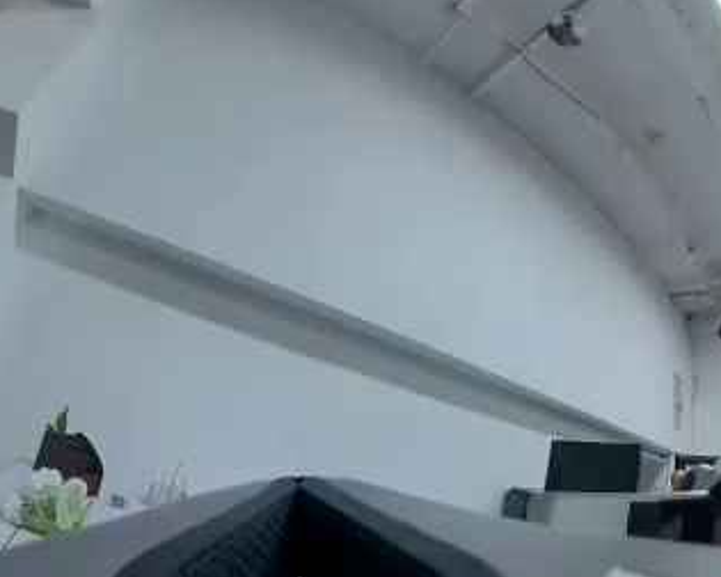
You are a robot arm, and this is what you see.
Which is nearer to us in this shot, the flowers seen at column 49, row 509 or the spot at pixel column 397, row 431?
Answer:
the flowers seen at column 49, row 509
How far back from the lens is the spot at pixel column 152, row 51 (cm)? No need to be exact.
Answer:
~105 centimetres
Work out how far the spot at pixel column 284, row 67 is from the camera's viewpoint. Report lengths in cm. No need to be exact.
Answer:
~133 centimetres
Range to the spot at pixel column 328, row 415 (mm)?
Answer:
~1189 millimetres
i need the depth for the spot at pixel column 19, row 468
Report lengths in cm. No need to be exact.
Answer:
~51 centimetres
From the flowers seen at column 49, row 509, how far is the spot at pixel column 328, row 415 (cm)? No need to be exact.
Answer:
~92 centimetres
